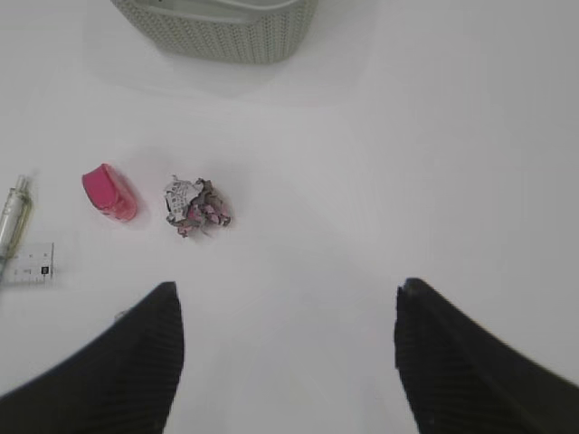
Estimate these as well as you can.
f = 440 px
### how long is the small pink plastic pencil sharpener seen at (109, 193)
1.6 inches

### What distance is there between the ruler seen at (31, 266) and the small pink plastic pencil sharpener seen at (109, 193)?
3.1 inches

### Give me the depth of the ruler seen at (31, 266).
12.1 inches

